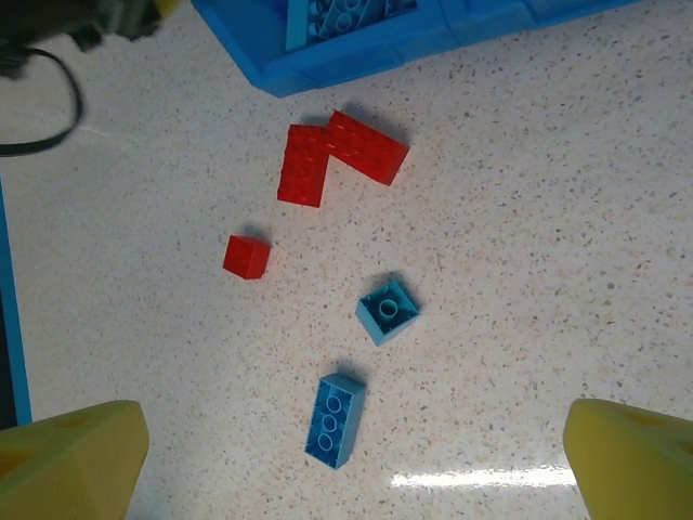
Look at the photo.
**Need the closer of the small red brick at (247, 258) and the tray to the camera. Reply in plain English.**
In this photo, of the small red brick at (247, 258) and the tray, the one closer to the camera is the tray.

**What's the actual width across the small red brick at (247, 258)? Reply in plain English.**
Measured across, the small red brick at (247, 258) comes to 0.036 m.

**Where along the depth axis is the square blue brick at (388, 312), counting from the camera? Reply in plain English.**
By my estimate, the square blue brick at (388, 312) is 0.310 m from the camera.

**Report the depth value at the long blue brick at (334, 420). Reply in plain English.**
Seen from the camera, the long blue brick at (334, 420) lies at a depth of 0.327 m.

